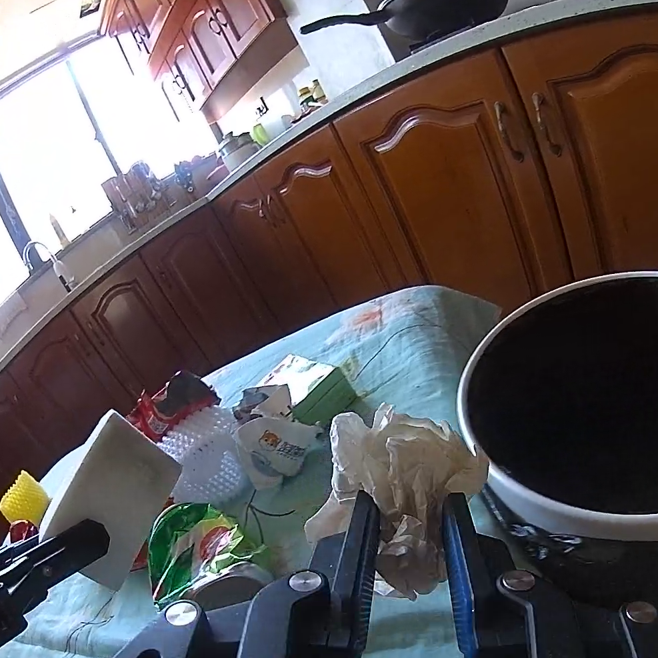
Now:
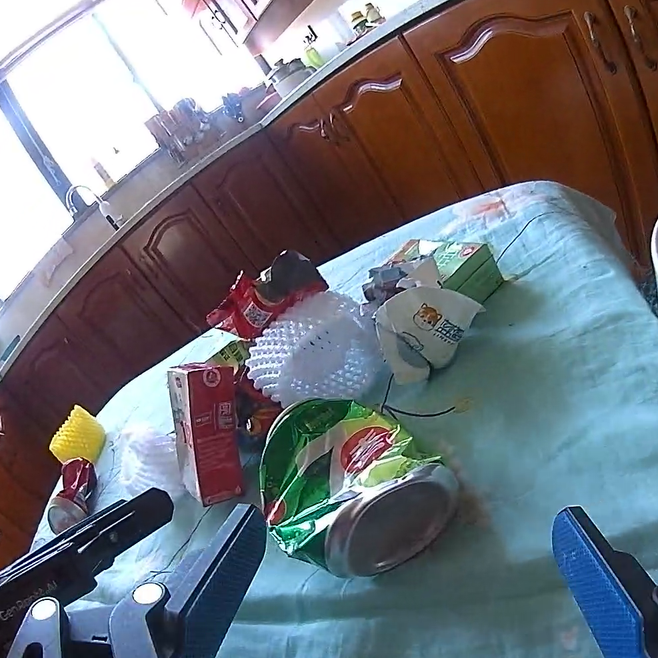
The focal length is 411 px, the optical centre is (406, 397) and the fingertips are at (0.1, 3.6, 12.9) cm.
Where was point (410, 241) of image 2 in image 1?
[289, 356]
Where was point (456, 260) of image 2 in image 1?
[312, 383]
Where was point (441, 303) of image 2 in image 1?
[280, 430]
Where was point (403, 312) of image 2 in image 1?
[251, 437]
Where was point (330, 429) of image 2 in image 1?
[193, 527]
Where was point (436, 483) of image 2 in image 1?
[248, 577]
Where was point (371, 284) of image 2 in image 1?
[239, 406]
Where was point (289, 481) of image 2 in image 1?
[166, 567]
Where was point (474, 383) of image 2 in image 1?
[315, 489]
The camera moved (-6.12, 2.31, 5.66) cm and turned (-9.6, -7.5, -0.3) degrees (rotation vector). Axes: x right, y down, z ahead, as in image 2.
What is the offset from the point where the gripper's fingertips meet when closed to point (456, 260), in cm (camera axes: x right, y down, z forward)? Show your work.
Same point in image 1: (312, 383)
Lens distortion: small
Without the rotation = (312, 383) rotated by (9.6, 7.5, 0.3) degrees = (366, 314)
Disparity in x = 366 - 456 = -90 px
Pixels from centre = 366 - 406 = -40 px
Depth = (focal length * move right - pixels from centre * move ahead) / disparity = (411 * (-6.12) - (-40) * 5.66) / (-90) = (-2515.32 - (-226.4)) / (-90) = -2288.92 / (-90) = 25.4 cm
Right of the camera: about 3.2 cm
Down from the camera: about -8.9 cm
From the fingertips = (right, down, depth) - fingertips = (3.2, -8.9, 25.4) - (0.1, 3.6, 12.9) = (3.1, -12.5, 12.5) cm
Between the fingers? no
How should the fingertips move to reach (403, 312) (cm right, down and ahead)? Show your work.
Same point in image 1: (251, 437)
Lens distortion: too large to triangulate
Depth: about 19.3 cm
Right of the camera = (x - centre x) * depth / focal length = (403 - 406) * 19.3 / 411 = -0.1 cm
Down from the camera = (y - centre y) * depth / focal length = (312 - 397) * 19.3 / 411 = -4.0 cm
From the fingertips = (right, down, depth) - fingertips = (-0.1, -4.0, 19.3) - (0.1, 3.6, 12.9) = (-0.2, -7.6, 6.4) cm
Between the fingers? no
